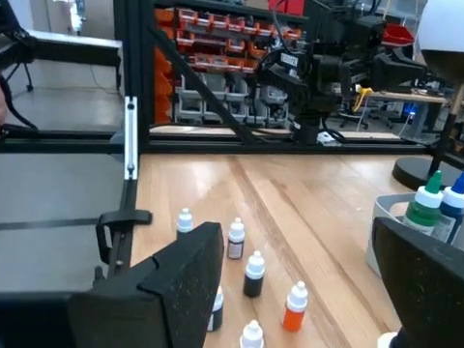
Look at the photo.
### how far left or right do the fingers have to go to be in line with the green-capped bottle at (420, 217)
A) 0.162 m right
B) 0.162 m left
A

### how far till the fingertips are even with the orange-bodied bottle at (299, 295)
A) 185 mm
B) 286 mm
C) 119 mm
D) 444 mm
C

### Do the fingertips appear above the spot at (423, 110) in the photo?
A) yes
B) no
B

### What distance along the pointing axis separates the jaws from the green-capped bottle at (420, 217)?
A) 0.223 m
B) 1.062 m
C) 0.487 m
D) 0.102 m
A

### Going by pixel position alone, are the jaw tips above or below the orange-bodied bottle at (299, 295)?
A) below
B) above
B

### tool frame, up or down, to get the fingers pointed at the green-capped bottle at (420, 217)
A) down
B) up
A

